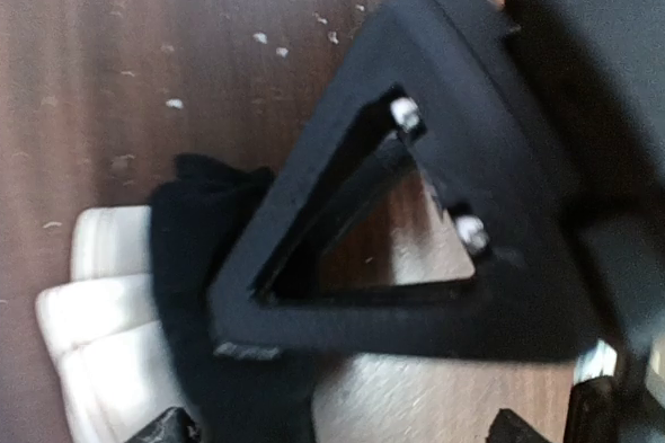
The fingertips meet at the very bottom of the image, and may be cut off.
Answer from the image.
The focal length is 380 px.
For pointing at the black fabric at pixel (241, 393), the required shift in the wrist image is up.
